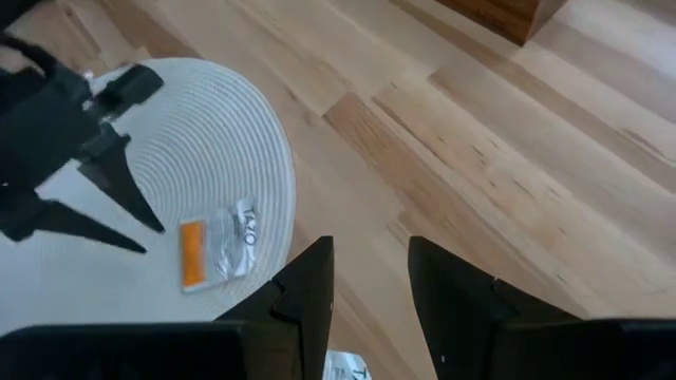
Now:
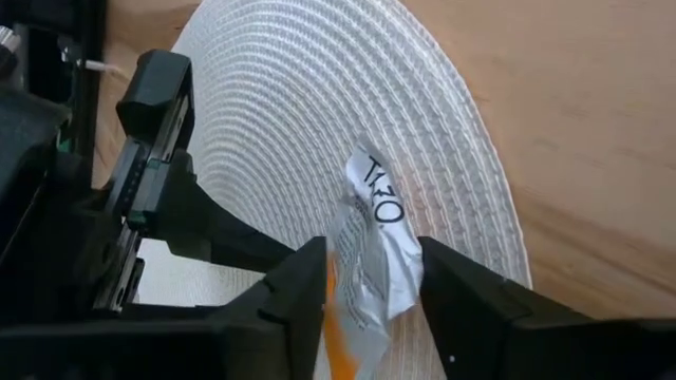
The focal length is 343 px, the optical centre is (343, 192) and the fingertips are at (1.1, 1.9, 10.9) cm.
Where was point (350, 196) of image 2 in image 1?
[232, 211]
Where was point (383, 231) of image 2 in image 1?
[246, 247]
